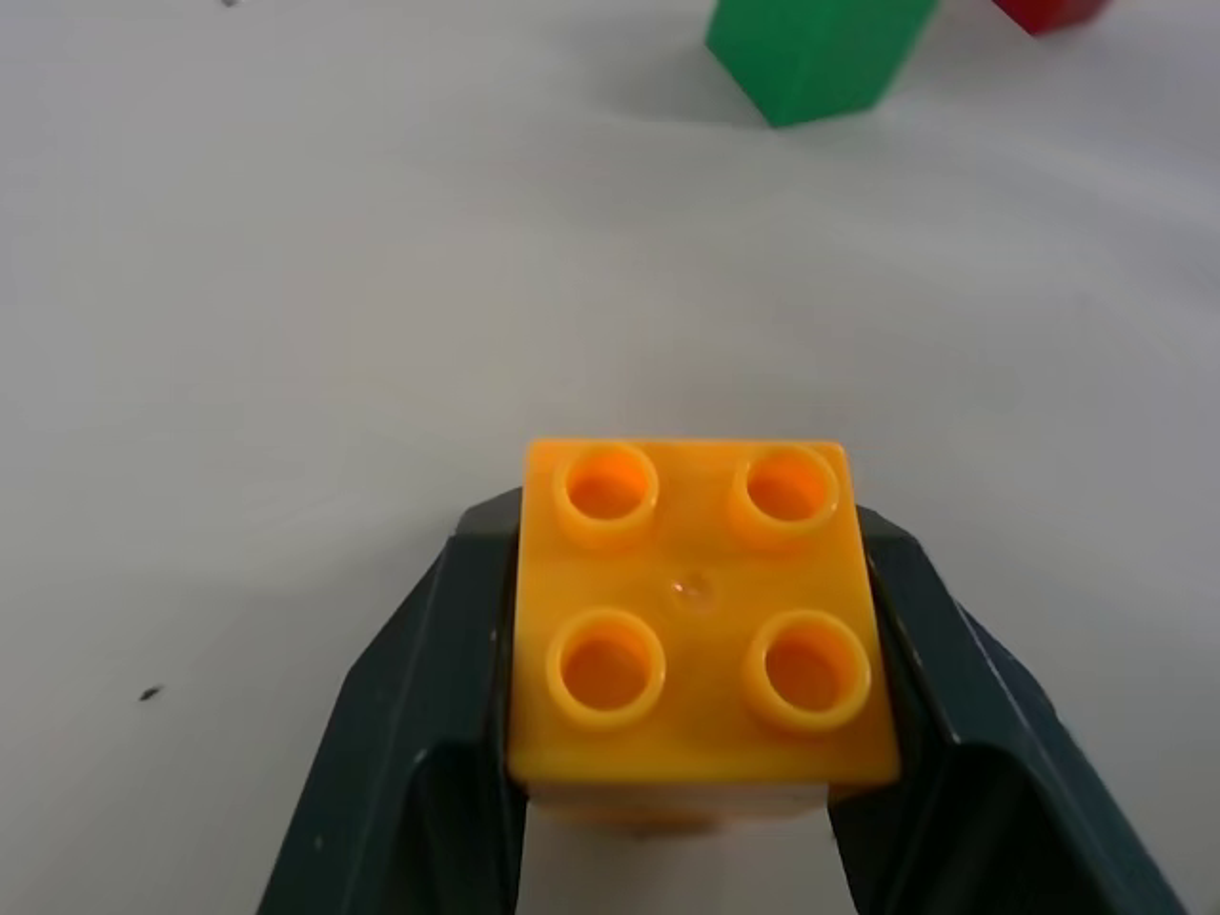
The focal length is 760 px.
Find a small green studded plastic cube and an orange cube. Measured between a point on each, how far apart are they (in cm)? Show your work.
Small green studded plastic cube: pixel (811, 58), depth ≈ 15.4 cm
Orange cube: pixel (700, 671), depth ≈ 6.7 cm
Gap across the image ≈ 10.8 cm
Depth gap = 15.4 - 6.7 = 8.7 cm
Distance = sqrt(gap across the image^2 + depth gap^2) = sqrt(10.8^2 + 8.7^2) = 13.9 cm
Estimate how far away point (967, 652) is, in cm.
6.5
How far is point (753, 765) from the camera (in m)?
0.06
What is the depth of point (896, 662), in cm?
6.7
